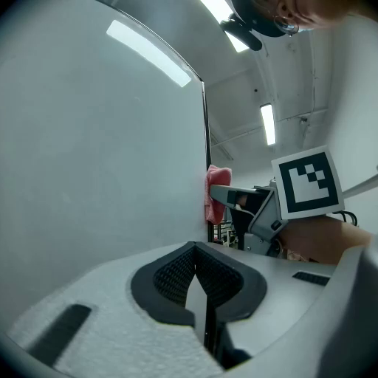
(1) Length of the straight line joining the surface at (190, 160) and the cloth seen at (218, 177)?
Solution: 6.0cm
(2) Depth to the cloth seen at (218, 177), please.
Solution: 20.0cm
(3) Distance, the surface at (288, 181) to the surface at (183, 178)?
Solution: 14.0cm
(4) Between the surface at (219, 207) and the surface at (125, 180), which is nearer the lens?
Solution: the surface at (125, 180)
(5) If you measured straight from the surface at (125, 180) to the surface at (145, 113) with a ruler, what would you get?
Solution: 10.0cm
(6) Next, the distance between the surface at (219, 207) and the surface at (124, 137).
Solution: 18.2cm
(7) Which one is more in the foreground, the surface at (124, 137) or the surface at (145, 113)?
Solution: the surface at (124, 137)
